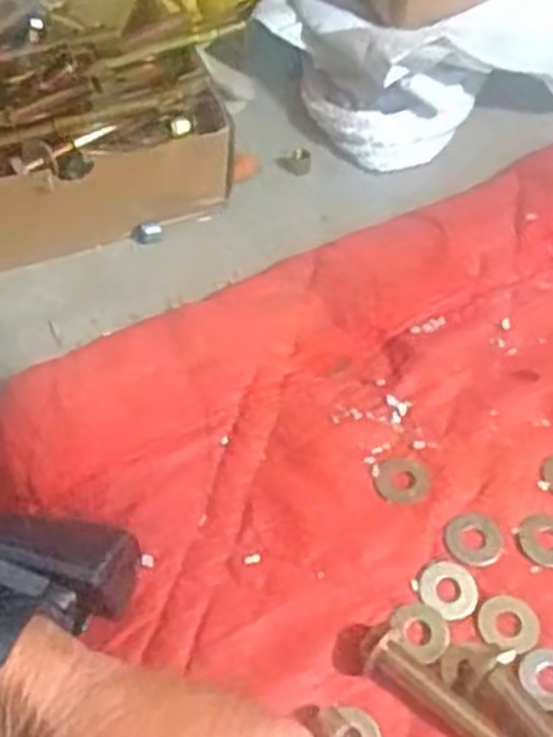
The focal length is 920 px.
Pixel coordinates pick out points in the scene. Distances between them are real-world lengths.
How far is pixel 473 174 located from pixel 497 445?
206 millimetres

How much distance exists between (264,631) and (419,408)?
0.135m

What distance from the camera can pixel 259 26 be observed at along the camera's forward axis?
1.892ft

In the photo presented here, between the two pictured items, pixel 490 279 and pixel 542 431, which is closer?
pixel 542 431

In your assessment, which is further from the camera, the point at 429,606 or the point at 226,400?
the point at 226,400

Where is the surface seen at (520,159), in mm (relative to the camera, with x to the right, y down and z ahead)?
(150, -129, 568)

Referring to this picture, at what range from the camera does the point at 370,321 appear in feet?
1.539

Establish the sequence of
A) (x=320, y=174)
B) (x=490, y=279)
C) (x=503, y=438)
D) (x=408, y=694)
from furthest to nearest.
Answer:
(x=320, y=174) → (x=490, y=279) → (x=503, y=438) → (x=408, y=694)

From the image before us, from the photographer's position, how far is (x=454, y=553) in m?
0.400

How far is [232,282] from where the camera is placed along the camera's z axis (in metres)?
0.499

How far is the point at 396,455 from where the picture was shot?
0.429 meters

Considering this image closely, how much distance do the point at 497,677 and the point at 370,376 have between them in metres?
0.157

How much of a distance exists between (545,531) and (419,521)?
0.054 metres

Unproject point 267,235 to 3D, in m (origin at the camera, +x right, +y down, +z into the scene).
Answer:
(-0.005, -0.076, 0.524)

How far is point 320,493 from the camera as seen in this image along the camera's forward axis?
41.4 cm

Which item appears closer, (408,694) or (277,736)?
(277,736)

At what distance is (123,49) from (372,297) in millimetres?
191

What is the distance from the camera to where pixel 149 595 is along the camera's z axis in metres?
0.380

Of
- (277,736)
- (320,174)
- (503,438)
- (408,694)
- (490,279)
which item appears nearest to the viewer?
(277,736)

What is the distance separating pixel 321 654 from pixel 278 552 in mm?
47

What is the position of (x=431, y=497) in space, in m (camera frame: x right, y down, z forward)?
(0.069, 0.057, 0.414)

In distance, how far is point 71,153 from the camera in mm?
467

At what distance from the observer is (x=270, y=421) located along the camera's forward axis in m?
0.437
